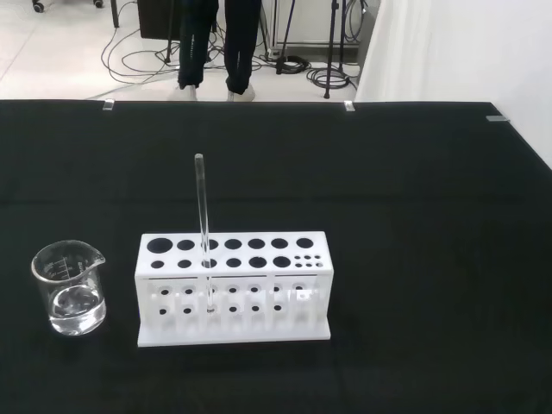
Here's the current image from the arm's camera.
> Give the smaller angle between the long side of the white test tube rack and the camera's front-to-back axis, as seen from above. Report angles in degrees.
83
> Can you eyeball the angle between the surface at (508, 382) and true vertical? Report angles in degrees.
90
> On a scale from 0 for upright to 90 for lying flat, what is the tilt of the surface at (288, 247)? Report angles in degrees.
89
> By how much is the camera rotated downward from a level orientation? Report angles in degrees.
38
